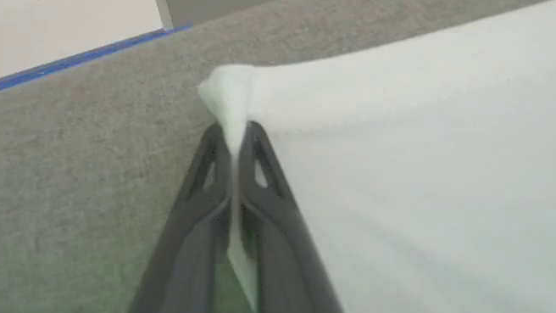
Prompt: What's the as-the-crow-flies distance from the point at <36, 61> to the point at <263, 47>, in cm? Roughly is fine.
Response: 32 centimetres

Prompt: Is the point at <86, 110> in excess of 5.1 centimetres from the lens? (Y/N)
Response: Y

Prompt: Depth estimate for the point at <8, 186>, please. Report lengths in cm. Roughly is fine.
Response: 11 centimetres

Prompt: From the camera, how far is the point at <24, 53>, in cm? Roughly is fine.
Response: 35 centimetres

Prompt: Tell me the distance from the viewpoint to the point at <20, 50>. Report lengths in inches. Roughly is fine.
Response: 14 inches

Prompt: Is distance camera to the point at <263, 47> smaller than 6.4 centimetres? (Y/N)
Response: N

